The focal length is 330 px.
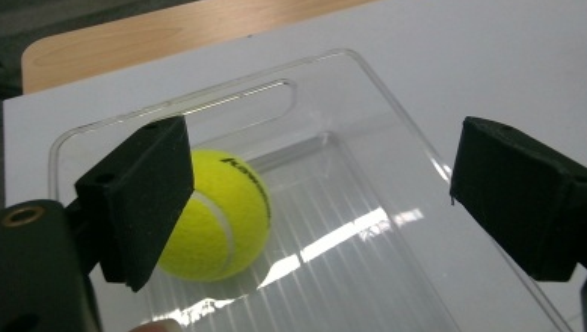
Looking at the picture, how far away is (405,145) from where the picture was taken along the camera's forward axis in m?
0.238

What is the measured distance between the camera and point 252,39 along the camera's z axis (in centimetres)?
29.3

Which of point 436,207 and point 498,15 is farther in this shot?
point 498,15

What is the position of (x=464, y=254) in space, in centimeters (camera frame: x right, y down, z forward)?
(10.4, 5.4, 19.7)

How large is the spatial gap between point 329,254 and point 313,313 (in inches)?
1.35

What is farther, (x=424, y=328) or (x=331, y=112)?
(x=331, y=112)

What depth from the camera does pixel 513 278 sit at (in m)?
0.191

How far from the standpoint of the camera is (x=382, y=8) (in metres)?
0.319

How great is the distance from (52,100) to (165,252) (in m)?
0.193

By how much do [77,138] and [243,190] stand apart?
0.082 m

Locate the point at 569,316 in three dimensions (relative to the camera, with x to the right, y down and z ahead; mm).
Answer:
(157, 85, 181)

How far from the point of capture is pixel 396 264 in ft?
0.635

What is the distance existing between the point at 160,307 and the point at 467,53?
0.309 meters

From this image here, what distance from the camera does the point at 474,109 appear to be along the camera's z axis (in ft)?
0.841

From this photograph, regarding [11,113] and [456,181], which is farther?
[11,113]

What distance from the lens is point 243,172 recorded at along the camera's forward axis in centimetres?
15.7

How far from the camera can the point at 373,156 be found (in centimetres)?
23.3
